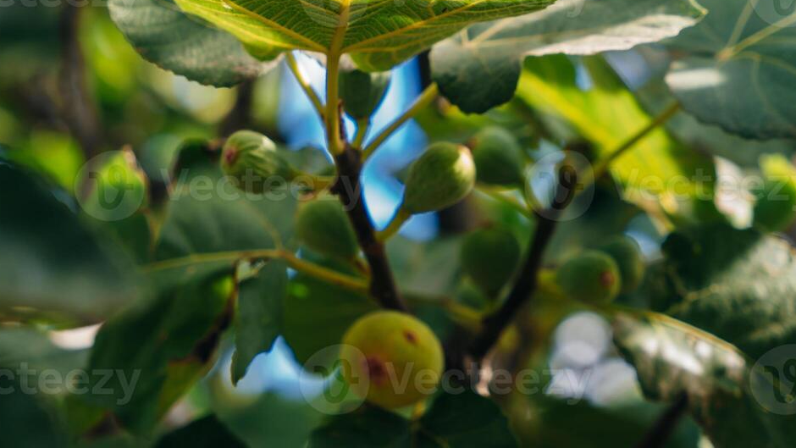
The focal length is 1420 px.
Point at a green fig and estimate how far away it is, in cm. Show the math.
Pixel: (393, 357)
Opposite edges: (350, 328), (435, 388)
Size in pixels = √((435 − 350)² + (388 − 328)²) = 104 px
Real size ≈ 3.3 cm
Depth = focal length × real size / size in pixels = 1420 × 3.3 / 104 = 45.1 cm
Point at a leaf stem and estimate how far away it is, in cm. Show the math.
Pixel: (268, 256)
Opposite edges: (146, 266), (364, 283)
Size in pixels = √((364 − 146)² + (283 − 266)²) = 219 px
Real size ≈ 7.3 cm
Depth = focal length × real size / size in pixels = 1420 × 7.3 / 219 = 47.3 cm
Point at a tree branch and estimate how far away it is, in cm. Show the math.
Pixel: (525, 272)
Opposite edges: (458, 367), (575, 170)
Size in pixels = √((575 − 458)² + (367 − 170)²) = 229 px
Real size ≈ 7.8 cm
Depth = focal length × real size / size in pixels = 1420 × 7.8 / 229 = 48.4 cm
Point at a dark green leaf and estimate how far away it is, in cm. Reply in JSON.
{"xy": [761, 353], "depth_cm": 48.1}
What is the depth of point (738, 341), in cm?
48.6
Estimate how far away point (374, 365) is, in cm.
44.5
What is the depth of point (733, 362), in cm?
48.4
